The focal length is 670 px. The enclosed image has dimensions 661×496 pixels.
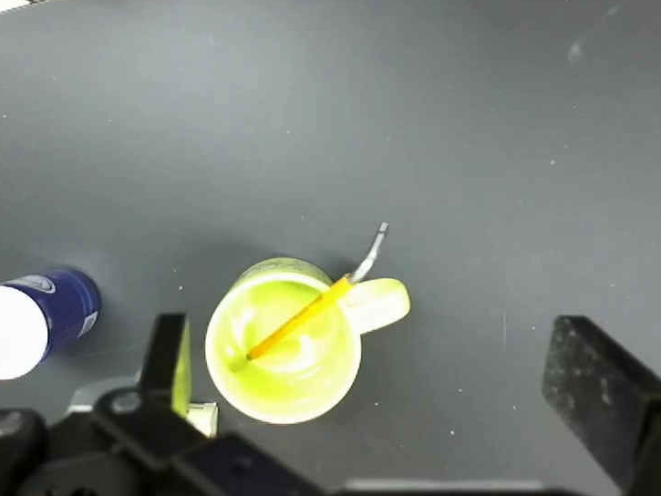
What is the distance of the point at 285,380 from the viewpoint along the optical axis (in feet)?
1.426

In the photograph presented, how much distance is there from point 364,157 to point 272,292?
0.371 feet

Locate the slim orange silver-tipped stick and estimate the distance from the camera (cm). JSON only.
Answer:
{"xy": [303, 315], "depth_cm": 38.2}

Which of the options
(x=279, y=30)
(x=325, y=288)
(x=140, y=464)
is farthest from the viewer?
(x=279, y=30)

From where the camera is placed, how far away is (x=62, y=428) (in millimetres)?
111

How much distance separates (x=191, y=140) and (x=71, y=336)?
0.154 meters

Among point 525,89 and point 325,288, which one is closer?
point 325,288

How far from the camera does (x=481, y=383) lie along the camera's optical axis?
480mm

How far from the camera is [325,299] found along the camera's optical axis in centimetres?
36.2

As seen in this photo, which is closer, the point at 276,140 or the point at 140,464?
the point at 140,464

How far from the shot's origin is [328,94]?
45.7 cm

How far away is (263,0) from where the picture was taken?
449mm

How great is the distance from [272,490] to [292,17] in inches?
16.16

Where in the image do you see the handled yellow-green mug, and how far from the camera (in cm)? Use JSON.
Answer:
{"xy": [288, 393], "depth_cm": 41.8}

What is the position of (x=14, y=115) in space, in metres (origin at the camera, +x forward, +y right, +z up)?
(0.444, -0.220, 0.093)

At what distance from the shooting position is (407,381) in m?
0.477

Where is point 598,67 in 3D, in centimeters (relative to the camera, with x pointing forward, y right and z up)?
(46.7, 17.3, 11.9)

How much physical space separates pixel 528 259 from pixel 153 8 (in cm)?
30.6

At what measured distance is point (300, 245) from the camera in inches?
18.26
